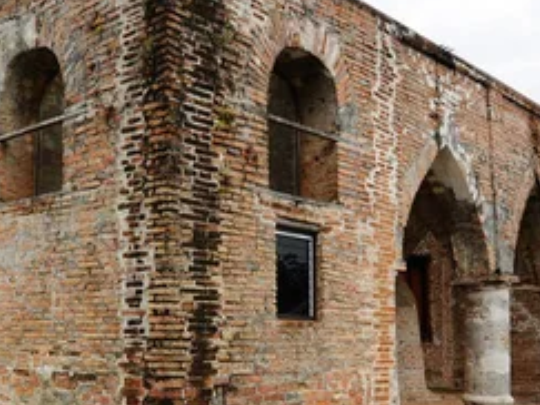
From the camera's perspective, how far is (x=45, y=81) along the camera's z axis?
7.79 meters

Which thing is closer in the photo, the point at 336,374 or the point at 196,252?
the point at 196,252

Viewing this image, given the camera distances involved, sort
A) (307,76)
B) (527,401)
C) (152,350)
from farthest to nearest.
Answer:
(527,401) → (307,76) → (152,350)

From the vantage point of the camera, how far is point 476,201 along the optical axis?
10.1 m

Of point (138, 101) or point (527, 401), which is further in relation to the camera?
point (527, 401)

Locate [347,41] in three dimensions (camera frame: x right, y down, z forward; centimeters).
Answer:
(74, -157, 805)

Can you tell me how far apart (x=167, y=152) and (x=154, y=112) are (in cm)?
35

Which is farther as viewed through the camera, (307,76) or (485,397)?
(485,397)

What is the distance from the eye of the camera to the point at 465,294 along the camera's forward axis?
10638 millimetres

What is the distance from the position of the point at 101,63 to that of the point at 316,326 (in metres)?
2.94

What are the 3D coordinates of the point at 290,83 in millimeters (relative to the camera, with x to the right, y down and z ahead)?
(180, -1211, 8266)

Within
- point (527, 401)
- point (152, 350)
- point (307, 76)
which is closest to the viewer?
point (152, 350)

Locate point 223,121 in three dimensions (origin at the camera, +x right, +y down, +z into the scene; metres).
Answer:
(-0.39, -0.64, 6.32)

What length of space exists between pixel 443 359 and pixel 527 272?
8.78 feet

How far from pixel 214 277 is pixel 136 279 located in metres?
0.61

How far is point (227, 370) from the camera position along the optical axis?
599 centimetres

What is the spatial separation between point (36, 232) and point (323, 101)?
3.10 m

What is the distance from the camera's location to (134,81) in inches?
241

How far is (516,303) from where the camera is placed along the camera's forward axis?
14717mm

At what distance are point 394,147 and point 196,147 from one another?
304 cm

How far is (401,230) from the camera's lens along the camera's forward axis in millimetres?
8465

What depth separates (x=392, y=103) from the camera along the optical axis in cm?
855

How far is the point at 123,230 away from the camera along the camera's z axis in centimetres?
597
